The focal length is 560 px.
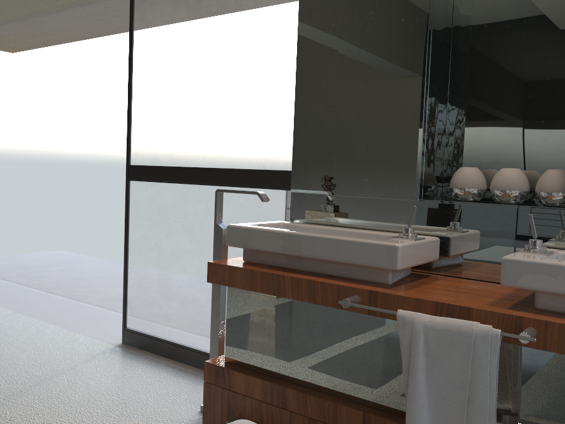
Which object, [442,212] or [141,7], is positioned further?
[141,7]

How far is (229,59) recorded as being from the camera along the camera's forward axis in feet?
18.3

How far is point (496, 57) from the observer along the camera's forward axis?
7.20ft

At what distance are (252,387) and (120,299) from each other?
9.01ft

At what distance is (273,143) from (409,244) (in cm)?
343

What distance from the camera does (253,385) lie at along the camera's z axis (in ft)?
6.86

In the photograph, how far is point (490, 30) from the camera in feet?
7.24

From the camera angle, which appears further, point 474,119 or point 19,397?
point 19,397

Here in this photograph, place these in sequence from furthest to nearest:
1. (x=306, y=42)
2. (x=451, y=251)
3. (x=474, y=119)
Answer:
(x=306, y=42) > (x=474, y=119) > (x=451, y=251)

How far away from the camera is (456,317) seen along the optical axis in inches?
64.0

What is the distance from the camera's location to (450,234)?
2.10 m

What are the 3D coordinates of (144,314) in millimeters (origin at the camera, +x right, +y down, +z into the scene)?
(-2092, 1558, 8540)

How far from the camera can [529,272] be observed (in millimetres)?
1559

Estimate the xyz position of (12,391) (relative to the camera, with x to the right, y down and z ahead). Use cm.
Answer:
(-126, 84, 263)

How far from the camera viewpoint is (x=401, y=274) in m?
1.98

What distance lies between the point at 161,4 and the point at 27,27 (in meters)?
4.35

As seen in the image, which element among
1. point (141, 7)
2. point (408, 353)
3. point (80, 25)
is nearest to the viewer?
point (408, 353)

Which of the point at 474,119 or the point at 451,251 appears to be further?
the point at 474,119

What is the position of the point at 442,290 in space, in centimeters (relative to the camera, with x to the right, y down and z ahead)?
(52, 26, 182)

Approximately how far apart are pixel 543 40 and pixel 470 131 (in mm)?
419

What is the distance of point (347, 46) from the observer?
2.32 meters

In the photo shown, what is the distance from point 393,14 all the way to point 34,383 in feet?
7.74

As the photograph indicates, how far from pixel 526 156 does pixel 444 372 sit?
1.00m
